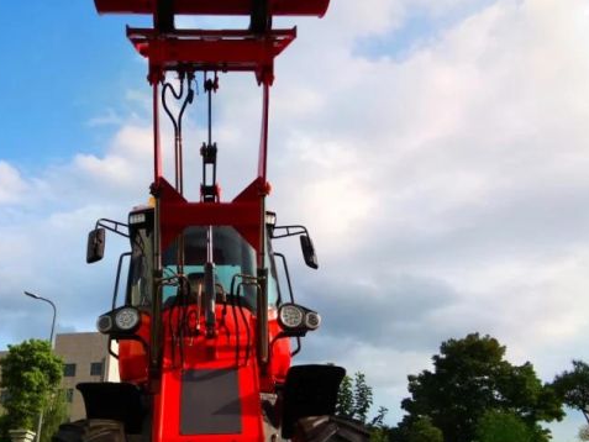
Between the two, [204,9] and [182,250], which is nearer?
[204,9]

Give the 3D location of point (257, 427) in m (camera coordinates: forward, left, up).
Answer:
(4.30, 0.31, -1.63)

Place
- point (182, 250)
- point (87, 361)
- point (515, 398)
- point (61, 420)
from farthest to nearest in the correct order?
1. point (87, 361)
2. point (515, 398)
3. point (61, 420)
4. point (182, 250)

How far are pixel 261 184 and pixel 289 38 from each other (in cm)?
122

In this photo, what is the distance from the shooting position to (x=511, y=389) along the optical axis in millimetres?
44627

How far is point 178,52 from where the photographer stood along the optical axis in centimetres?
433

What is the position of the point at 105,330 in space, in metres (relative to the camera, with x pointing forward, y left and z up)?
(4.72, 1.71, -0.99)

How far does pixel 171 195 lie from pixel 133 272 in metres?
1.79

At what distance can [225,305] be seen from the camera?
489 centimetres

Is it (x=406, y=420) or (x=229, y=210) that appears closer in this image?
(x=229, y=210)

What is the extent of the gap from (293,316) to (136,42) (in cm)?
272

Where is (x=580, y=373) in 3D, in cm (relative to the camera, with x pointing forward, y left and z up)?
(4172, -1980, -1071)

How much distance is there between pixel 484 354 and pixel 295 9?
4642 cm

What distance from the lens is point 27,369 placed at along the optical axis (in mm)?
23541

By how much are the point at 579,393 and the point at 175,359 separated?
43.5 meters

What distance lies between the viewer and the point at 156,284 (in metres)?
4.38

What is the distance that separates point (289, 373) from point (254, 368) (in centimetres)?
30

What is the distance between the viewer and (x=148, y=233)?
18.4ft

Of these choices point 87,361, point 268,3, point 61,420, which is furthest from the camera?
point 87,361

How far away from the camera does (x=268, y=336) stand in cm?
496

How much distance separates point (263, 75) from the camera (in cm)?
451

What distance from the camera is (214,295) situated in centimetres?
457

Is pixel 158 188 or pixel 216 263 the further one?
pixel 216 263
